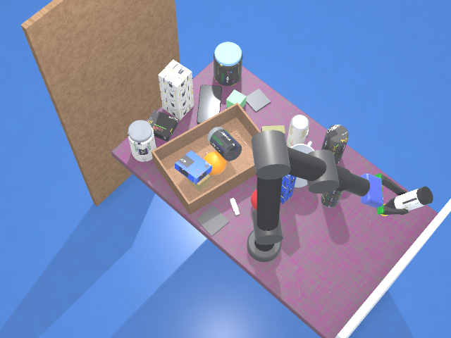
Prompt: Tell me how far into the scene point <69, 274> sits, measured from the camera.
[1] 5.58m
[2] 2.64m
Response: 2

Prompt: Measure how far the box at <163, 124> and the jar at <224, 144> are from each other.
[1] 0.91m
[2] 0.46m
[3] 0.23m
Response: 3

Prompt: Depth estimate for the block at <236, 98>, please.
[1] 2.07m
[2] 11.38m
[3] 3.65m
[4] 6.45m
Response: 1

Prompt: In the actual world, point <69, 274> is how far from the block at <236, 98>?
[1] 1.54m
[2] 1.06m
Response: 2

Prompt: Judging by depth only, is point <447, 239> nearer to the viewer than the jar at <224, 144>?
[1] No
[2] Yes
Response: 1

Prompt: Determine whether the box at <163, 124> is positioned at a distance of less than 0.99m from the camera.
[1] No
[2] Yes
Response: 1

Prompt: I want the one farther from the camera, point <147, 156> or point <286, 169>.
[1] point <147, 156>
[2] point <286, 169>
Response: 1

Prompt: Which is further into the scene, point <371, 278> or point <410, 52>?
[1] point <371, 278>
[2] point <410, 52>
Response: 2

